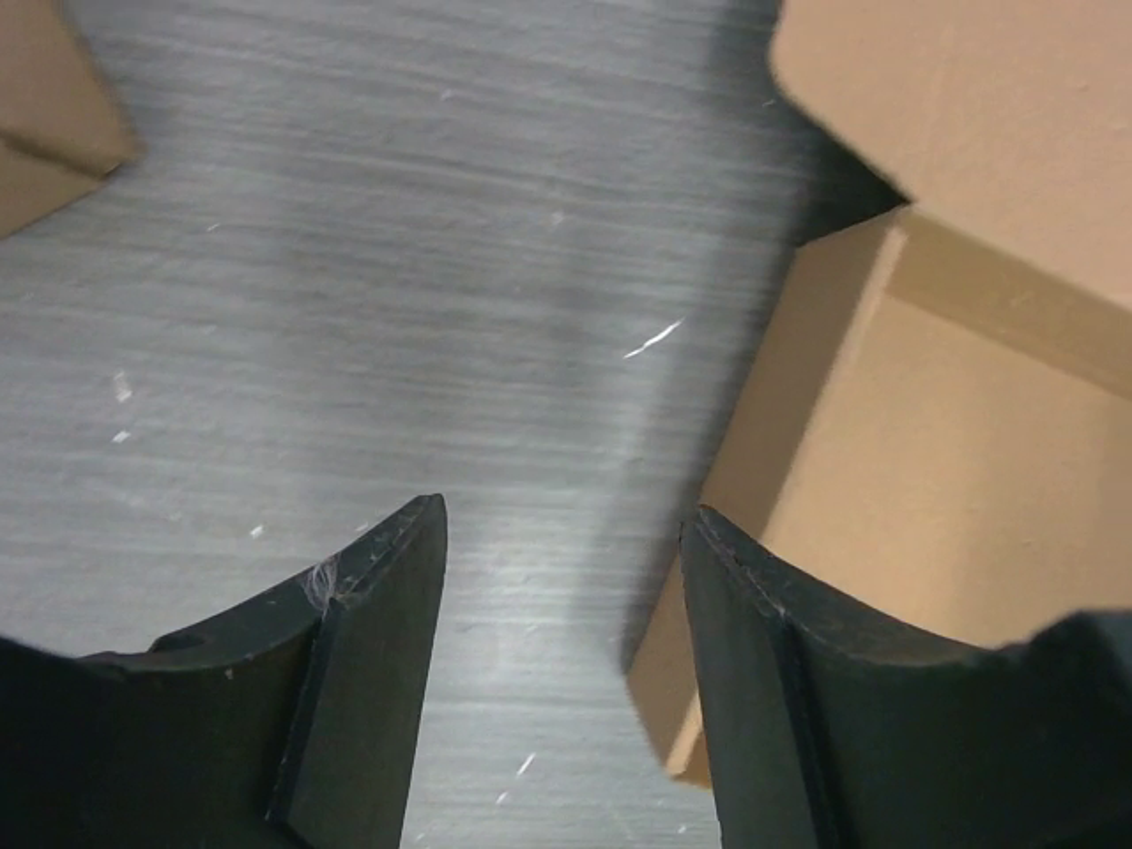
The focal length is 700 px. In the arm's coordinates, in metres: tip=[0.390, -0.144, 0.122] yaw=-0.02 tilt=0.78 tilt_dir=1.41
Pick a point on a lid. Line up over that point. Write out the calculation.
Lid: pixel (993, 107)
Going straight down, the gripper lands at: (517, 440)
Offset right in the picture ≈ 0.139 m
Offset up in the picture ≈ 0.108 m
Picture right, in the arm's axes = (cos(yaw), sin(yaw)) = (cos(-0.02), sin(-0.02)) = (1.000, -0.020)
Picture up, in the arm's axes = (-sin(yaw), cos(yaw)) = (0.020, 1.000)
Move = offset right × picture right + offset up × picture up = 0.139 × (1.000, -0.020) + 0.108 × (0.020, 1.000) = (0.141, 0.105) m
Target = tip + move = (0.390, -0.144) + (0.141, 0.105) = (0.531, -0.039) m
Distance to move = √(0.141² + 0.105²) = 0.176 m
Lined up before moving (within 0.02 m)? 0.176 ≥ 0.02, so no
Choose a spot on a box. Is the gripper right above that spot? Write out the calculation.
Box: pixel (925, 450)
Going straight down, the gripper lands at: (517, 440)
Offset right in the picture ≈ 0.163 m
Offset up in the picture ≈ -0.005 m
Picture right, in the arm's axes = (cos(yaw), sin(yaw)) = (cos(-0.02), sin(-0.02)) = (1.000, -0.020)
Picture up, in the arm's axes = (-sin(yaw), cos(yaw)) = (0.020, 1.000)
Move = offset right × picture right + offset up × picture up = 0.163 × (1.000, -0.020) + (-0.005) × (0.020, 1.000) = (0.163, -0.008) m
Target = tip + move = (0.390, -0.144) + (0.163, -0.008) = (0.553, -0.152) m
Distance to move = √(0.163² + (-0.008)²) = 0.163 m
Lined up (within 0.02 m)? 0.163 ≥ 0.02, so no
